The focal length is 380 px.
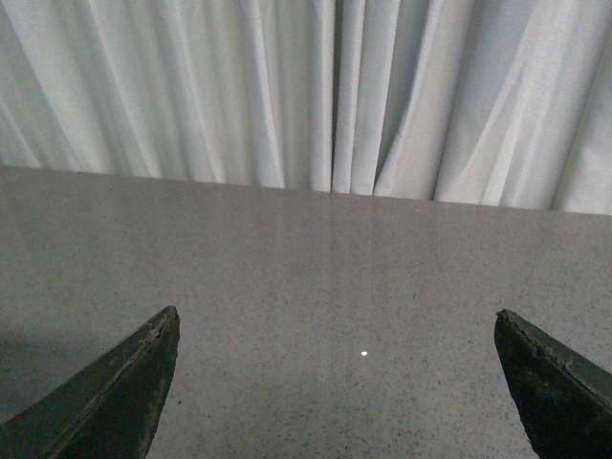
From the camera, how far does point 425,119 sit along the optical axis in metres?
0.574

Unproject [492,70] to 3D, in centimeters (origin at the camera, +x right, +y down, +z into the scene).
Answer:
(24.1, -21.2, 48.8)

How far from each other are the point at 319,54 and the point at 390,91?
116 mm

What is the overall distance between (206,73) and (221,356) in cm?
47.2

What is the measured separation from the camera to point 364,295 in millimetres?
443

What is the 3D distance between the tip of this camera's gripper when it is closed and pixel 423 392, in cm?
27.8

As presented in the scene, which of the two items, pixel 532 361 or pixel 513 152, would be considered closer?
pixel 532 361

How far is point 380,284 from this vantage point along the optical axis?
18.15 inches

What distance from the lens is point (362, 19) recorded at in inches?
19.87

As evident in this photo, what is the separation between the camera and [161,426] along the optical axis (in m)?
0.312

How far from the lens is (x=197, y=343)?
387mm

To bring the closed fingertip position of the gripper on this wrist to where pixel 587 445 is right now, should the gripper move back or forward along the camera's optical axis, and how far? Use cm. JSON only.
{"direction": "back", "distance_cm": 3.0}

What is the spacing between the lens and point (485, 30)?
476mm

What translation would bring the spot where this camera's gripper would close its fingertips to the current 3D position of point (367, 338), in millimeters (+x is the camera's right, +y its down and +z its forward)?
(55, 84, 287)

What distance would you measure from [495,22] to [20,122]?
0.857 m

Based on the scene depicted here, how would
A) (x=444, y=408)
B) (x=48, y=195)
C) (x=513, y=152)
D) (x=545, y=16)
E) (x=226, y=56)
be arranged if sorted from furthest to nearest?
(x=48, y=195), (x=226, y=56), (x=513, y=152), (x=545, y=16), (x=444, y=408)

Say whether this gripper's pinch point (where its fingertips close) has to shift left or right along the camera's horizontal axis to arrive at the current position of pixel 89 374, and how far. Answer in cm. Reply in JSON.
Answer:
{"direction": "left", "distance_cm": 4.9}

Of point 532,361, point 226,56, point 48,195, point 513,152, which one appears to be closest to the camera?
point 532,361

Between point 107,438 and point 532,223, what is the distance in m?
0.629

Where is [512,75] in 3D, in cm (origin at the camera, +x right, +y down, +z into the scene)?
(26.2, -20.3, 48.1)

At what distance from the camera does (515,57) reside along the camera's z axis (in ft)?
1.534

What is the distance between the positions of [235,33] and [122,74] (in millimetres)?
217

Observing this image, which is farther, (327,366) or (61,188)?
(61,188)

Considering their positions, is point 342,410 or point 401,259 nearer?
point 342,410

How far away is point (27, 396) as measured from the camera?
0.339m

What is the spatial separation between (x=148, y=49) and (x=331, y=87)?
31.7 cm

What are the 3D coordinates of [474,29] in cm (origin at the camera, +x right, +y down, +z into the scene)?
(21.8, -26.5, 48.8)
